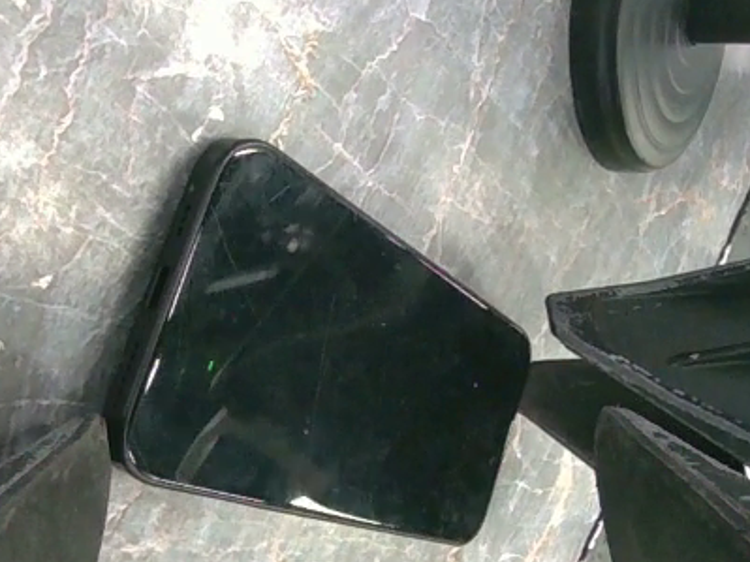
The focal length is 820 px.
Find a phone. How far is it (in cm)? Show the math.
Location: (324, 378)
Edges: (280, 507), (380, 226)
Size in the image = √((380 - 280)² + (507 - 226)²) = 298 px
Actual size ≈ 7.0 cm
Distance = focal length × actual size / size in the image = 820 × 7.0 / 298 = 19.3 cm
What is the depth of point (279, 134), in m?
0.174
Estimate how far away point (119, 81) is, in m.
0.142
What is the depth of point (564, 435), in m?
0.268
